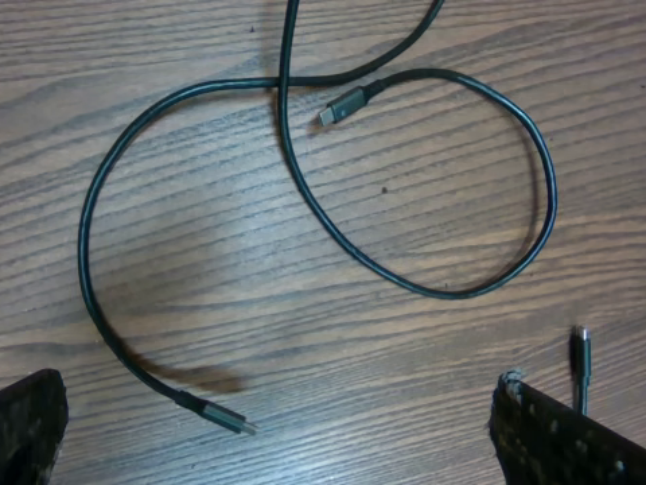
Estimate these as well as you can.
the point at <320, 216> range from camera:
23.9 centimetres
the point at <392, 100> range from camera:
25.1 centimetres
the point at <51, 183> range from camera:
20.4 centimetres
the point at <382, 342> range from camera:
25.3 centimetres
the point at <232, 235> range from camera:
22.8 centimetres
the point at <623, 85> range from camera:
29.3 centimetres
